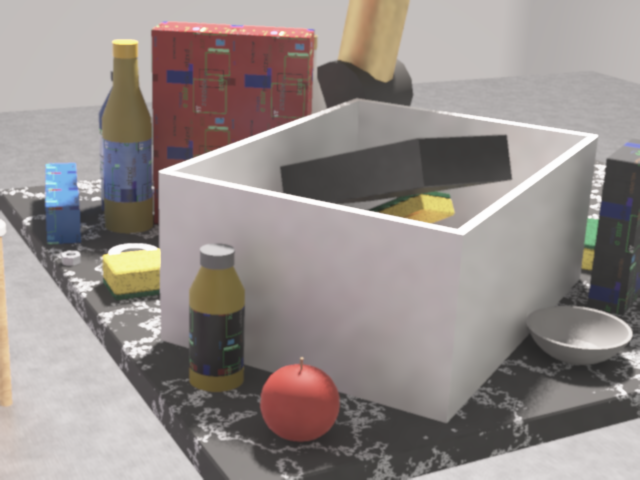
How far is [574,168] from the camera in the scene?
3.708 ft

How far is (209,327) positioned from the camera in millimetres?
935

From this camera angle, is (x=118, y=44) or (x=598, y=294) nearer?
(x=598, y=294)

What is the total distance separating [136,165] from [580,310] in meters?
0.557

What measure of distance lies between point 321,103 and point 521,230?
1.545 feet

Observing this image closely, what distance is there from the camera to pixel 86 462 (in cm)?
239.4

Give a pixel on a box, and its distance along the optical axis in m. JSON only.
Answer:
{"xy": [62, 204], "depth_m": 1.283}

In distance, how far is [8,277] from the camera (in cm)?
339.0

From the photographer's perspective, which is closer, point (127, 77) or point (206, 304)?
point (206, 304)

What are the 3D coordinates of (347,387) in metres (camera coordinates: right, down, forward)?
(0.024, 0.131, 0.959)

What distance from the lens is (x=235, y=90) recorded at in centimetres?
130.4

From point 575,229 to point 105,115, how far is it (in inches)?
22.35

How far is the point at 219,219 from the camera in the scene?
0.976 m

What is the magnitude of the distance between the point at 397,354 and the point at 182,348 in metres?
0.228

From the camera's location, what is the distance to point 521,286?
104.1 centimetres

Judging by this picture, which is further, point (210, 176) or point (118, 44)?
point (118, 44)

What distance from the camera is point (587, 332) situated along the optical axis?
1083mm

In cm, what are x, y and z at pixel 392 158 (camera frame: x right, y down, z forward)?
(6.8, -7.7, 101.6)
